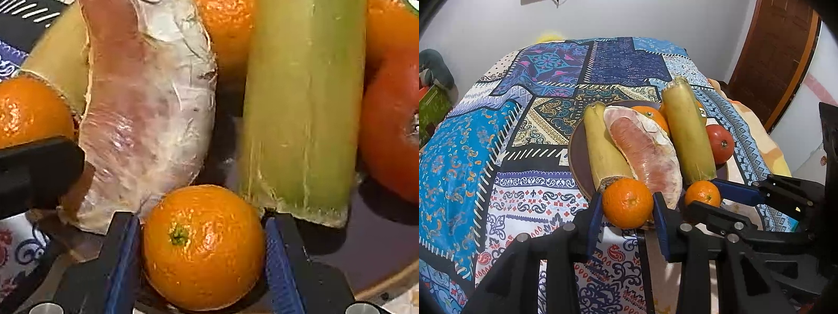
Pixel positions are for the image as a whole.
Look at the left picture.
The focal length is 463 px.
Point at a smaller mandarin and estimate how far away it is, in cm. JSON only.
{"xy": [204, 247], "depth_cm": 10.8}
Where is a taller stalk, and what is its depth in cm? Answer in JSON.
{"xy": [310, 40], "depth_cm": 12.3}
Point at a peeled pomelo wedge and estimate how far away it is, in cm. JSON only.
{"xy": [148, 77], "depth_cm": 14.2}
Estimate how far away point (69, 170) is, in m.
0.134
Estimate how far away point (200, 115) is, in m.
0.139
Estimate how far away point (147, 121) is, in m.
0.141
